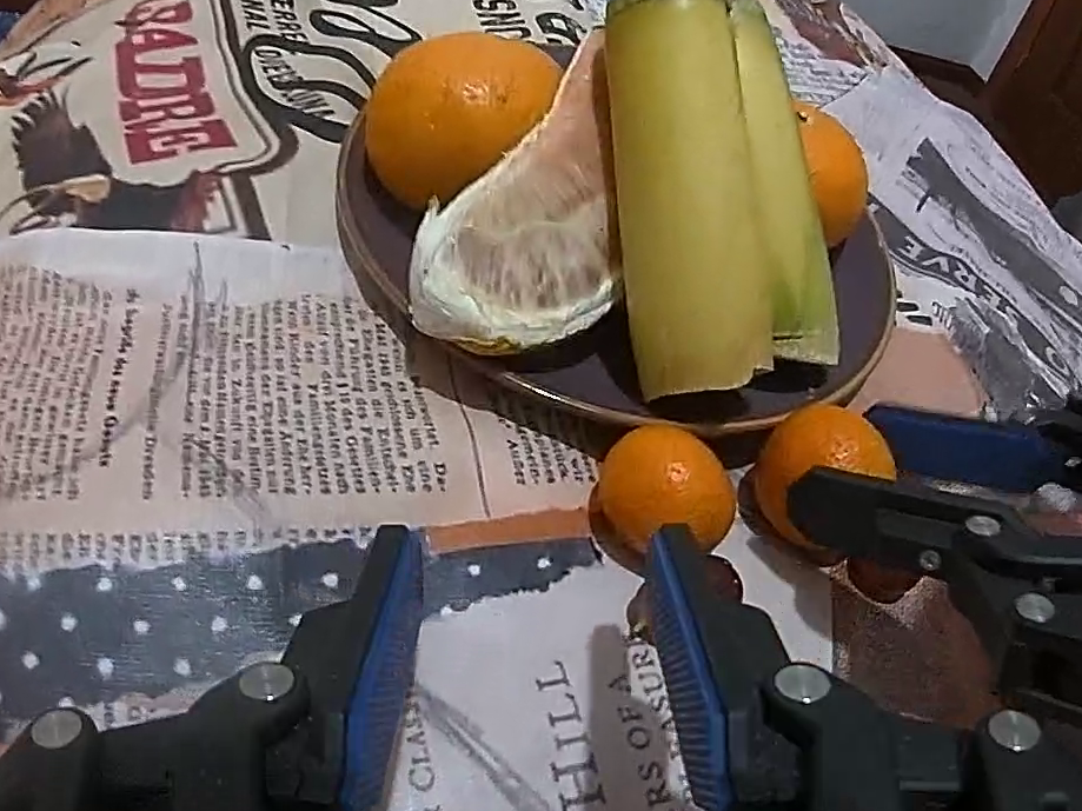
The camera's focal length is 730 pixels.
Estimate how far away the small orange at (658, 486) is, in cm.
16.8
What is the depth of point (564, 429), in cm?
18.9
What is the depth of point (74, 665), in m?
0.113
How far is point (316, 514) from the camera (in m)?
0.153
